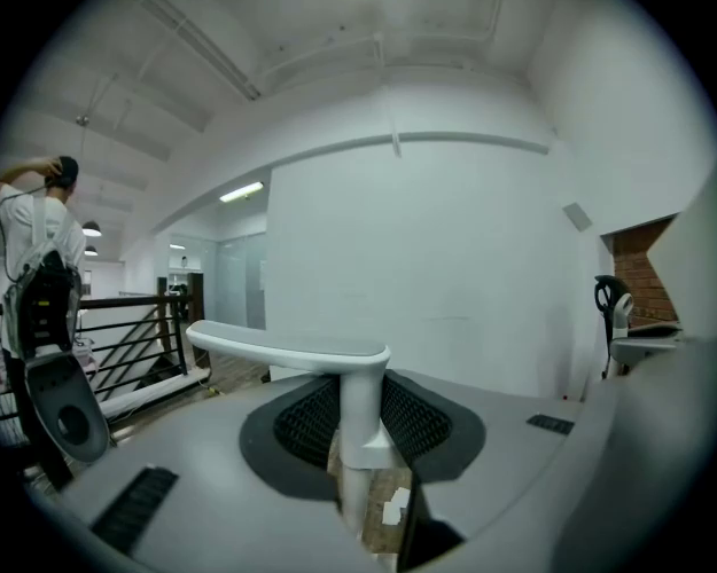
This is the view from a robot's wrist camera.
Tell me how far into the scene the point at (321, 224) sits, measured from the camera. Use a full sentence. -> The point at (321, 224) is at a depth of 43.9 in.
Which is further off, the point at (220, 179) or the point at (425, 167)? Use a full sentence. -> Between the point at (220, 179) and the point at (425, 167), the object deeper in the scene is the point at (220, 179).
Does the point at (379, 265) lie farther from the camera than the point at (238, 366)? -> No
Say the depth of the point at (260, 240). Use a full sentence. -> The depth of the point at (260, 240) is 130.7 in.
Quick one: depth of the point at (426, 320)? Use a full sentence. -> The range from the camera to the point at (426, 320) is 38.6 in.
